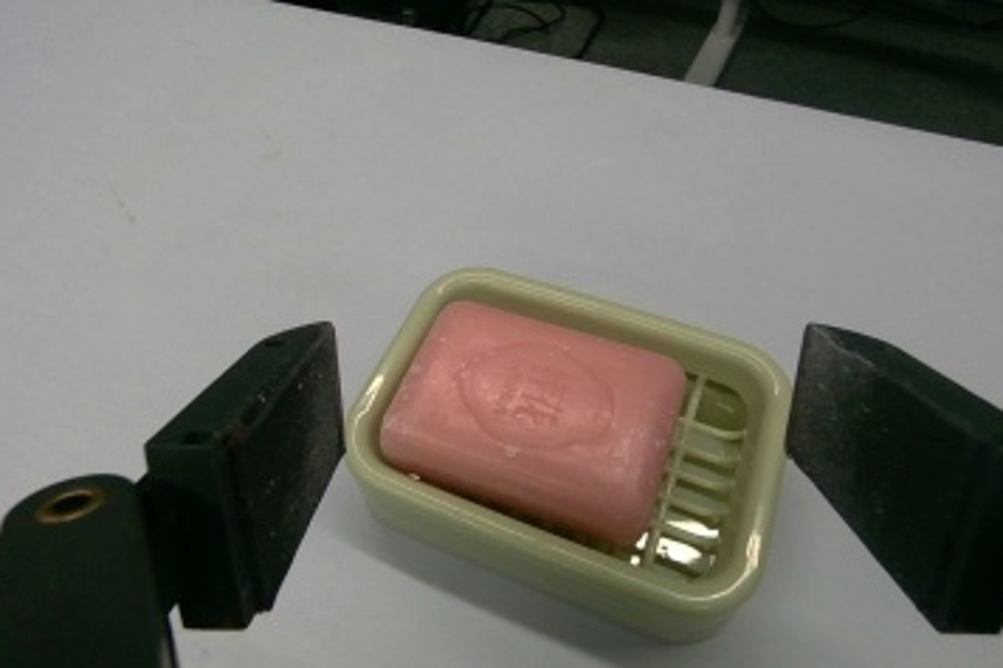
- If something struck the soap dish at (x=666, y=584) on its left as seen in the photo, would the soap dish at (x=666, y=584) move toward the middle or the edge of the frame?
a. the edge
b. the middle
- a
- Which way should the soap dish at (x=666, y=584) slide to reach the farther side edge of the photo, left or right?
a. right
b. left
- b
